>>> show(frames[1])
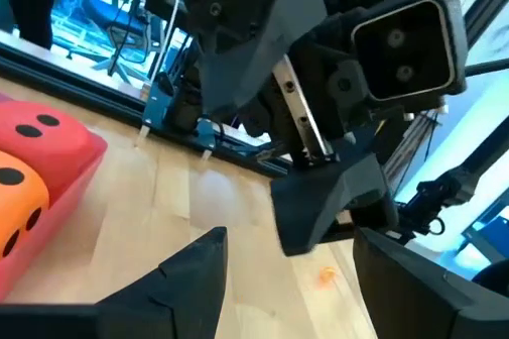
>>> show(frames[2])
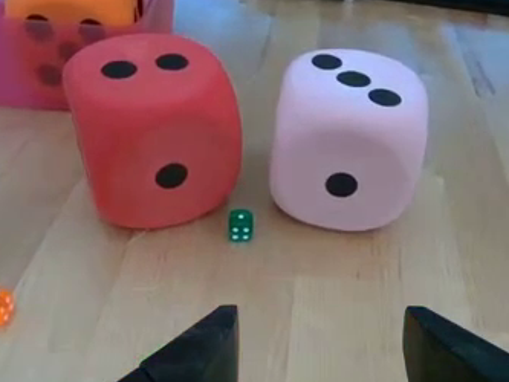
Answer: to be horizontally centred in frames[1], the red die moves right.
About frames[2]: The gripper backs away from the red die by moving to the right.
